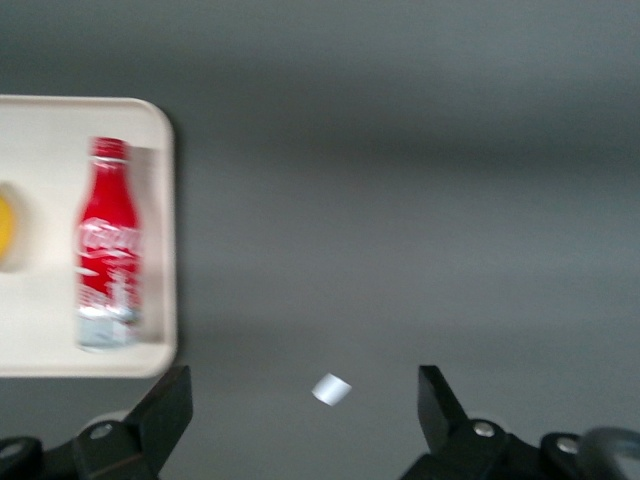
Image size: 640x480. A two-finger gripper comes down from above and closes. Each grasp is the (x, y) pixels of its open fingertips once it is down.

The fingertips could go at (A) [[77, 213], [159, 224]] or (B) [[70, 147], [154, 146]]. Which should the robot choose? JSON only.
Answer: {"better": "A", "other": "off_balance"}

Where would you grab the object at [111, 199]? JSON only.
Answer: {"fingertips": [[73, 241], [161, 243]]}

